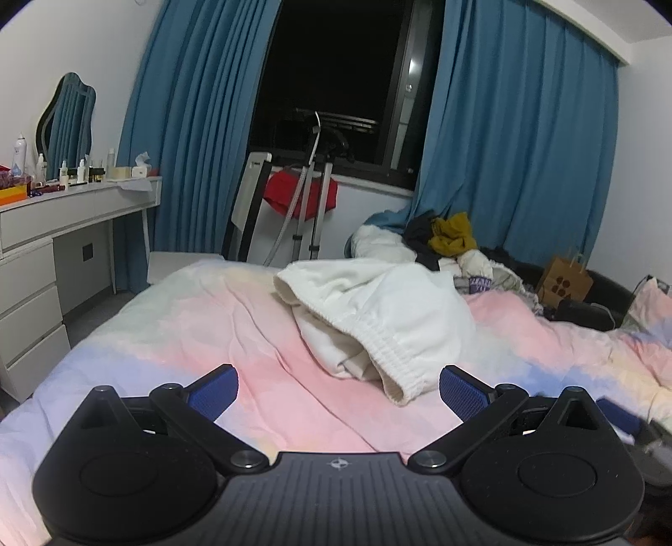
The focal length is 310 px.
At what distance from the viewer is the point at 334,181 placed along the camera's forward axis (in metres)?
1.702

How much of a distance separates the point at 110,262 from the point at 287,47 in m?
1.874

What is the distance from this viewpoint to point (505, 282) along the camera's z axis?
1.287m

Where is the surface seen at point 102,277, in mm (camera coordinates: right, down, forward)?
(-1612, -105, 1693)

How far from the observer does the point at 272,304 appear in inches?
24.22

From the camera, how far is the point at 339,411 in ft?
1.327

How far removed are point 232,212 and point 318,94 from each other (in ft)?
3.040

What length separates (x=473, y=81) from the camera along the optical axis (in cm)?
135.4

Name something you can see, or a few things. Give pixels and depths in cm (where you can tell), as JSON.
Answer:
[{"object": "paper bag", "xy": [565, 282], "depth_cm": 149.4}, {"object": "crumpled white garment", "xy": [391, 311], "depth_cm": 49.5}, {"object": "white dresser", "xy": [53, 232]}, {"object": "red cloth", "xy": [282, 190], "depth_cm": 156.9}]

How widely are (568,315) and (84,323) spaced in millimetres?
2556

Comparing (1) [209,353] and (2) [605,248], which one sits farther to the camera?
(2) [605,248]

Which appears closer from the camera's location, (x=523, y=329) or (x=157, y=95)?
(x=523, y=329)

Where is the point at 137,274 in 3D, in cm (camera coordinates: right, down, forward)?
(-138.1, -12.3, 183.6)

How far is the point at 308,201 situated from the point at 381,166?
54.8 centimetres

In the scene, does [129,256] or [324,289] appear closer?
[324,289]

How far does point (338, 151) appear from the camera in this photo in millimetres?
1335

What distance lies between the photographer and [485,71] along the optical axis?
135.4 cm

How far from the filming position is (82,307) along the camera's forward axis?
1.500 metres
